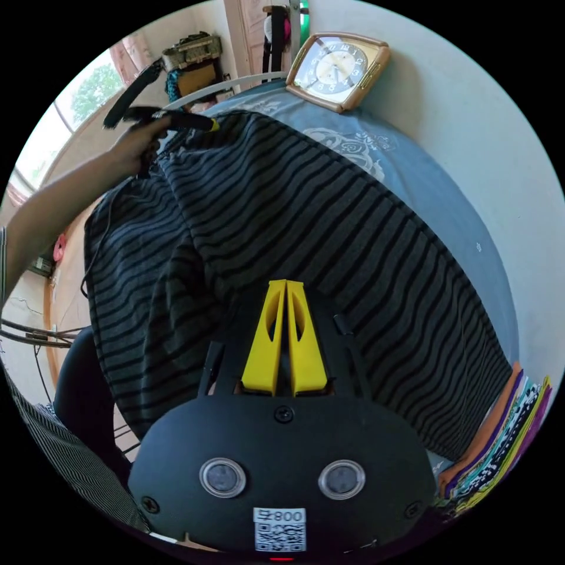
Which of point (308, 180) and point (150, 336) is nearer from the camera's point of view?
point (150, 336)

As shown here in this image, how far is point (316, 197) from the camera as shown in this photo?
0.732 ft

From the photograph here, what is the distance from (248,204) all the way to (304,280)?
0.14 meters

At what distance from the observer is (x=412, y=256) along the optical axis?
202mm

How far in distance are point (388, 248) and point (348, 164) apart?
0.563 ft

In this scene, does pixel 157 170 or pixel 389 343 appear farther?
pixel 157 170

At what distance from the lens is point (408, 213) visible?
217 millimetres

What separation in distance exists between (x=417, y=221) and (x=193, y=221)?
0.37m

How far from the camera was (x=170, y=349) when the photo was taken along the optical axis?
17.3 cm

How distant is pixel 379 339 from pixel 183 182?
0.42 meters

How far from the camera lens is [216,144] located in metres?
0.26

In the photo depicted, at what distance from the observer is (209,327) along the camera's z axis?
7.17 inches

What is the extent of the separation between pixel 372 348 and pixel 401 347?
1.81 inches

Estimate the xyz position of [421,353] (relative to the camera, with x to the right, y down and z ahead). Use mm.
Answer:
(196, 95, 179)

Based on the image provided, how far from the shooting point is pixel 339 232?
0.694 feet

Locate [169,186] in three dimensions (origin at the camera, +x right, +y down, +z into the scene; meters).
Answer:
(-0.230, -0.200, 0.243)

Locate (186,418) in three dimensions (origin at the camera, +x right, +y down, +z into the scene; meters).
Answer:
(-0.034, 0.045, 0.040)

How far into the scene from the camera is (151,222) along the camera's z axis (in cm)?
22.8

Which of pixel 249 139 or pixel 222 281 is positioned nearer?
pixel 222 281

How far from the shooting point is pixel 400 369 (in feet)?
0.58

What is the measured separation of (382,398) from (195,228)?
0.36 m
